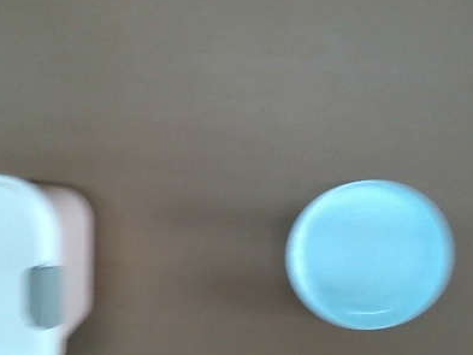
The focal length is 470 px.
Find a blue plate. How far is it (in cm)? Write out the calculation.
Pixel: (368, 253)
Endpoints: (287, 255), (453, 255)
Apparent size = 453 - 287 = 166 px
Physical size ≈ 19.2 cm
Depth = focal length · physical size / apparent size = 470 · 19.2 / 166 = 54.4 cm
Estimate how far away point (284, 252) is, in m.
0.591
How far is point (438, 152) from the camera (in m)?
0.539
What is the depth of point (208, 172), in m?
0.588
